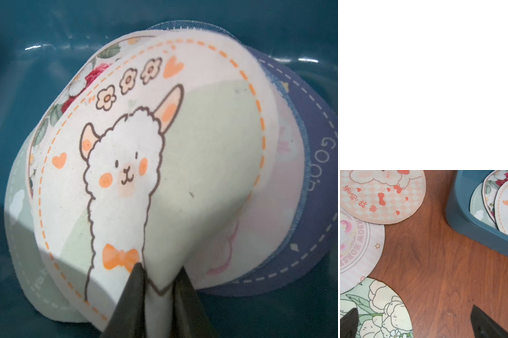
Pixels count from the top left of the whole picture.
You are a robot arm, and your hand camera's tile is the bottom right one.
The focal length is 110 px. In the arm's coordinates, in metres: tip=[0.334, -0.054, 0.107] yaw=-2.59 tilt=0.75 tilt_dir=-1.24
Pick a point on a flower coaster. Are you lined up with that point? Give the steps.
Flower coaster: pixel (382, 314)
Going straight down, the gripper lands at: (404, 294)
Offset right in the image ~ -0.032 m
Offset up in the image ~ -0.026 m
Image right, in the arm's axes = (cos(yaw), sin(yaw)) = (cos(-2.59), sin(-2.59)) = (-0.852, -0.524)
Image up, in the arm's axes = (-sin(yaw), cos(yaw)) = (0.524, -0.852)
Move = offset right * image right + offset up * image up = -0.032 * (-0.852, -0.524) + (-0.026) * (0.524, -0.852) = (0.014, 0.039) m
Goal = tip + move = (0.334, -0.054) + (0.014, 0.039) = (0.348, -0.015) m
Distance to move = sqrt(0.014**2 + 0.039**2) = 0.041 m
Lined up (within 0.02 m)? 0.041 >= 0.02, so no
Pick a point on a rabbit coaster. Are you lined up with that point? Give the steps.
Rabbit coaster: pixel (377, 181)
Going straight down, the gripper lands at: (404, 294)
Offset right in the image ~ -0.056 m
Offset up in the image ~ 0.187 m
Image right, in the arm's axes = (cos(yaw), sin(yaw)) = (cos(-2.59), sin(-2.59)) = (-0.852, -0.524)
Image up, in the arm's axes = (-sin(yaw), cos(yaw)) = (0.524, -0.852)
Move = offset right * image right + offset up * image up = -0.056 * (-0.852, -0.524) + 0.187 * (0.524, -0.852) = (0.146, -0.130) m
Goal = tip + move = (0.334, -0.054) + (0.146, -0.130) = (0.480, -0.184) m
Distance to move = sqrt(0.146**2 + (-0.130)**2) = 0.195 m
Lined up (within 0.02 m)? 0.195 >= 0.02, so no
